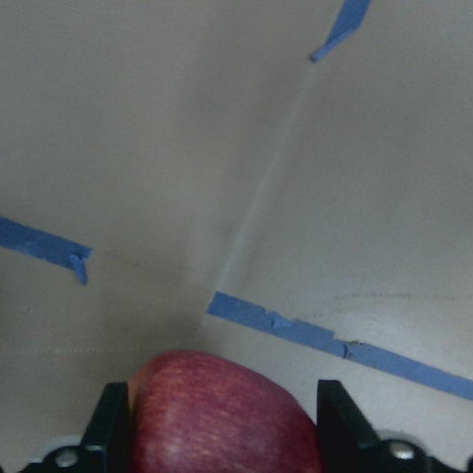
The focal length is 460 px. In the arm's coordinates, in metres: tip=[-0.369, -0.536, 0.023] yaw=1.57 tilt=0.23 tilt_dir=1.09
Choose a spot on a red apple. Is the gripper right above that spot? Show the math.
Red apple: at (207, 414)
Where the gripper would land: (220, 401)
Gap right in the picture ≈ -0.010 m
Gap up in the picture ≈ 0.010 m, after correcting for the viewing angle (in raw pixels, the point is below the landing spot)
Picture right, in the arm's axes = (cos(yaw), sin(yaw)) = (cos(1.57), sin(1.57)) = (0.001, 1.000)
Picture up, in the arm's axes = (-sin(yaw), cos(yaw)) = (-1.000, 0.001)
Move = gap right × picture right + gap up × picture up = -0.010 × (0.001, 1.000) + 0.010 × (-1.000, 0.001) = (-0.010, -0.010) m
New position = tip + move = (-0.369, -0.536) + (-0.010, -0.010) = (-0.379, -0.546) m
Length of the move = √((-0.010)² + (-0.010)²) = 0.014 m
Lined up (within 0.02 m)? 0.014 < 0.02, so yes
